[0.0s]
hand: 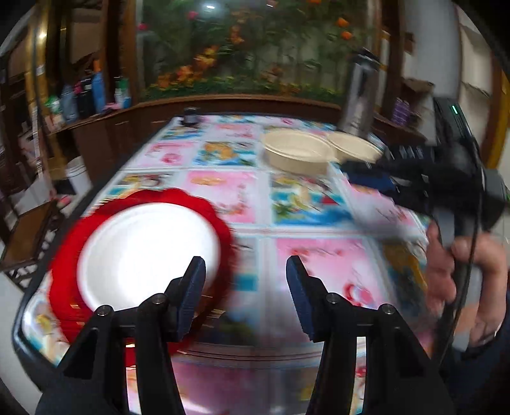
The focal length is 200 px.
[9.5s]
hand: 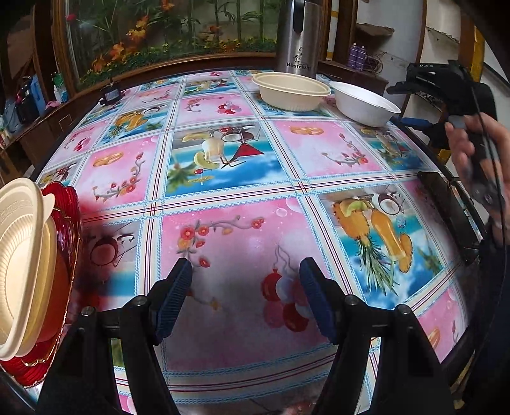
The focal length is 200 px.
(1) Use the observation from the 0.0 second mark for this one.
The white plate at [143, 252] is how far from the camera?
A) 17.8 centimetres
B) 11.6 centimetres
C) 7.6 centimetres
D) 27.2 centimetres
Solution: A)
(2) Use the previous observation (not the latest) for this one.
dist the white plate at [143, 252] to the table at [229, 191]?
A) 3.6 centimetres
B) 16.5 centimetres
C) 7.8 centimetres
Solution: B)
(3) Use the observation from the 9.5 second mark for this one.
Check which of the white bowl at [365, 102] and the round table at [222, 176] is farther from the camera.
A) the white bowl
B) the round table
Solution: A)
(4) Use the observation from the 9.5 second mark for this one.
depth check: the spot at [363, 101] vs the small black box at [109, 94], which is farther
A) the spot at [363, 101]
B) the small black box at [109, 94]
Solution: B)
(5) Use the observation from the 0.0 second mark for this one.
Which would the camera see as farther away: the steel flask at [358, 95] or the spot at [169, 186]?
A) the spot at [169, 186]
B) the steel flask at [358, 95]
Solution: B)
